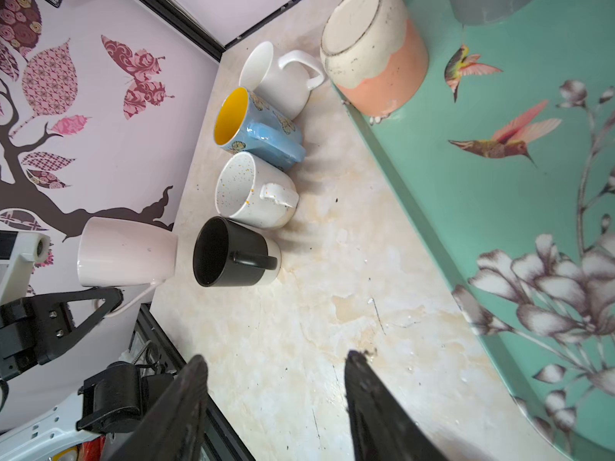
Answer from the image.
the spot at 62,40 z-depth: 48 centimeters.
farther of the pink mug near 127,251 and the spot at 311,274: The spot at 311,274.
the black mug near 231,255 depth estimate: 30 centimeters.
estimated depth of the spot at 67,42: 48 centimeters.
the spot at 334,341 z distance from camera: 31 centimeters.
